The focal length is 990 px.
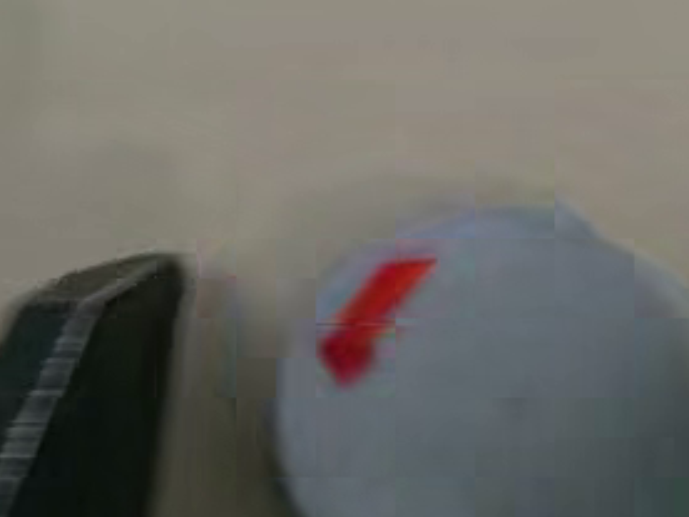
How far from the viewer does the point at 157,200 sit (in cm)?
11.8

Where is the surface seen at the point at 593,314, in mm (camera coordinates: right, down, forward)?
(25, 6, 100)

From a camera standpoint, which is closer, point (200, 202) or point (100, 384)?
point (100, 384)

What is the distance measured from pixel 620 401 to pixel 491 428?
1.4cm

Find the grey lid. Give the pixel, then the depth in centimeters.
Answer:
(496,436), 9.4 centimeters

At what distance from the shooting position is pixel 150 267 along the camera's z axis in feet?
0.298

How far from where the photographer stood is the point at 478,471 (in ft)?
0.306

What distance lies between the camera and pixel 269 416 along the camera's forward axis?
0.365 feet

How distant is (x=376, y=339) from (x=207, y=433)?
0.080ft

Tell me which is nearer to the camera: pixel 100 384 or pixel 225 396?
pixel 100 384

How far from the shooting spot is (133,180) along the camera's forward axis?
0.119 metres

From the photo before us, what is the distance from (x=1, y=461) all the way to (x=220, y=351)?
0.049 m

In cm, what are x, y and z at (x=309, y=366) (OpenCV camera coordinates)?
(-0.3, 1.0, 9.7)

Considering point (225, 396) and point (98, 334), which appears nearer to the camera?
point (98, 334)

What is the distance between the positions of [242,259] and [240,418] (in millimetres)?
19

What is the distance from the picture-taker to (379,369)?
0.096 m

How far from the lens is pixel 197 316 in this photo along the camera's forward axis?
11.4cm

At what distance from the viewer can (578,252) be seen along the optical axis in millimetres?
103
